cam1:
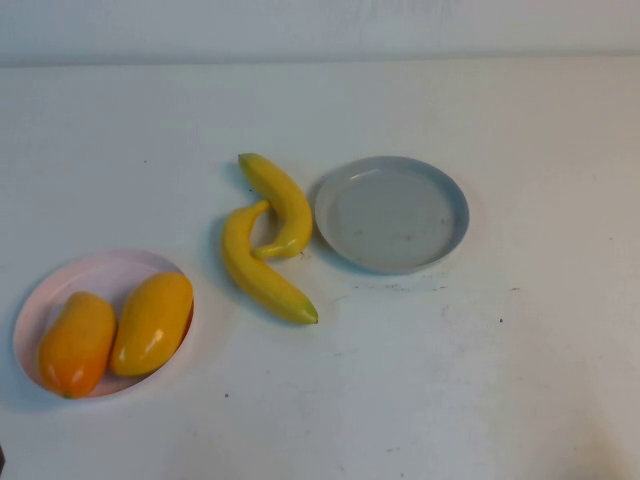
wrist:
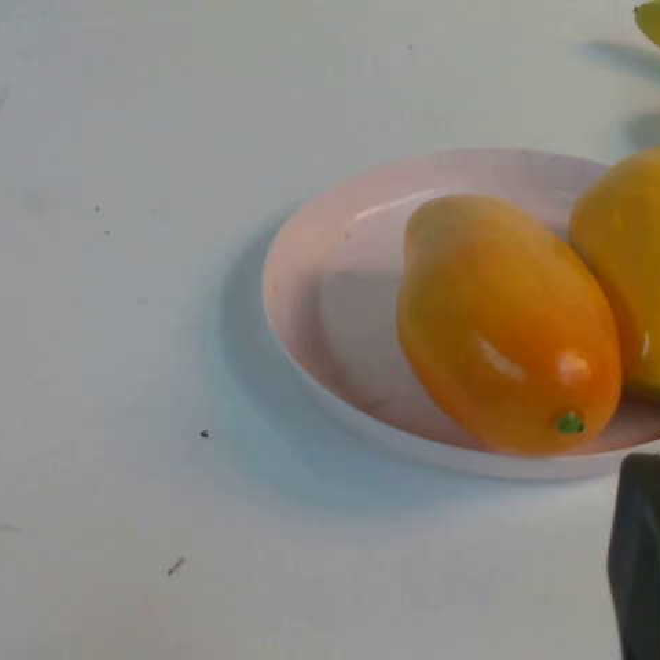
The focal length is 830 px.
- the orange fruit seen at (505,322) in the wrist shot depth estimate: 23cm
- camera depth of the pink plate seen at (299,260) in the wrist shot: 34cm
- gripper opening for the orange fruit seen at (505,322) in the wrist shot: 7cm
